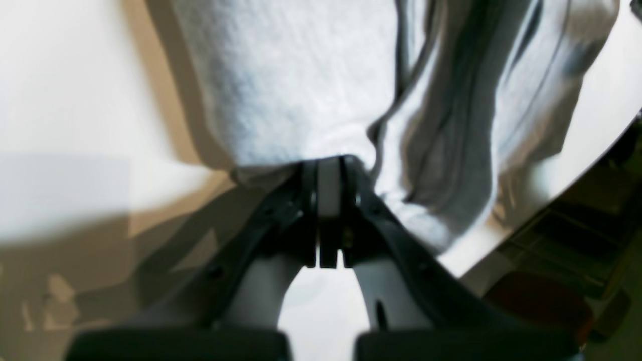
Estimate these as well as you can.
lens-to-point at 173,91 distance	9 cm.
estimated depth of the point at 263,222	8 cm.
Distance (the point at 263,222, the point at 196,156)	4 cm.
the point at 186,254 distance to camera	11 cm.
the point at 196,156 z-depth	10 cm.
